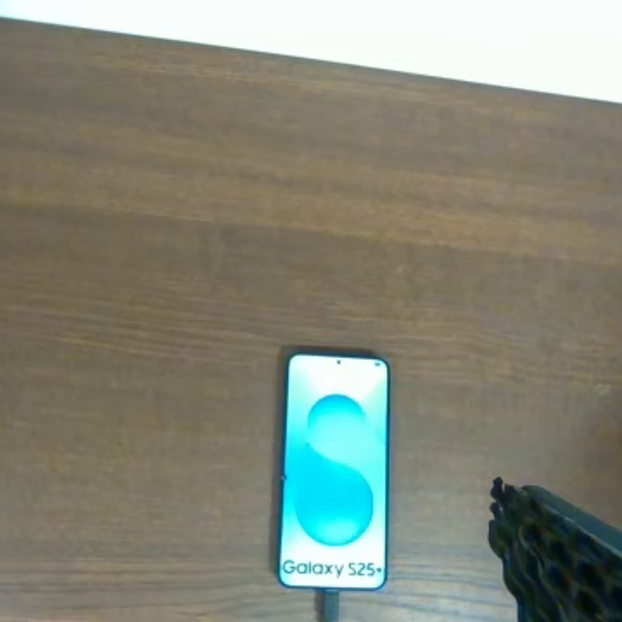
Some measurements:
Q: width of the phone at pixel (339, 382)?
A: Close to 73 millimeters.
